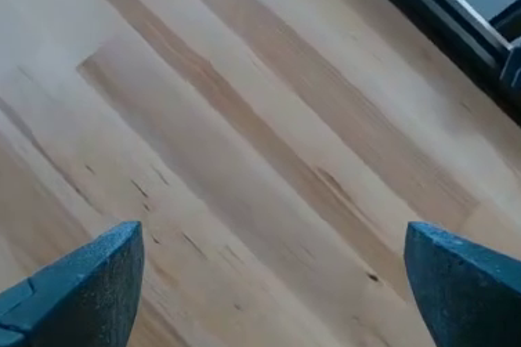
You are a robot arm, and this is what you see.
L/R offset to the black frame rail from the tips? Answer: Right by 137 millimetres
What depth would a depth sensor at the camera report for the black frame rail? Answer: 284 millimetres
